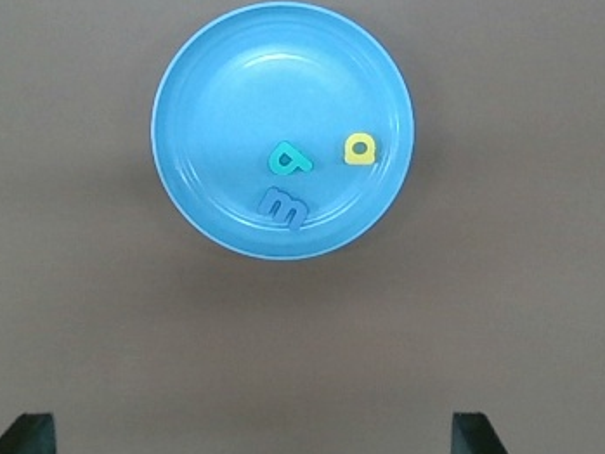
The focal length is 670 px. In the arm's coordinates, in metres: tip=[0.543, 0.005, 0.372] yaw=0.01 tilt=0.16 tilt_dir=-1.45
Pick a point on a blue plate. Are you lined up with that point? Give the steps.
Blue plate: pixel (283, 132)
Spot straight below the gripper: (276, 135)
Offset right in the picture ≈ 0.006 m
Offset up in the picture ≈ 0.002 m
Picture right, in the arm's axes = (cos(yaw), sin(yaw)) = (cos(0.01), sin(0.01)) = (1.000, 0.010)
Picture up, in the arm's axes = (-sin(yaw), cos(yaw)) = (-0.010, 1.000)
Move = offset right · picture right + offset up · picture up = 0.006 · (1.000, 0.010) + 0.002 · (-0.010, 1.000) = (0.006, 0.002) m
New position = tip + move = (0.543, 0.005) + (0.006, 0.002) = (0.549, 0.007) m
Length of the move = √(0.006² + 0.002²) = 0.006 m
Lined up (within 0.02 m)? 0.006 < 0.02, so yes
